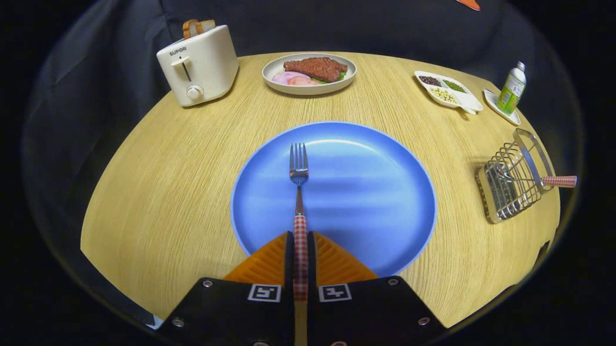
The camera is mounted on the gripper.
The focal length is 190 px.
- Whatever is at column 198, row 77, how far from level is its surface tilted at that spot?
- 90 degrees
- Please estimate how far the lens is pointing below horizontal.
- 57 degrees
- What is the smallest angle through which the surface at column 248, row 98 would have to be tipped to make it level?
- 0 degrees
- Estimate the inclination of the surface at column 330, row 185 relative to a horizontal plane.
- 2 degrees
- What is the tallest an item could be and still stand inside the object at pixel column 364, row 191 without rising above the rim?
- 0.8 inches
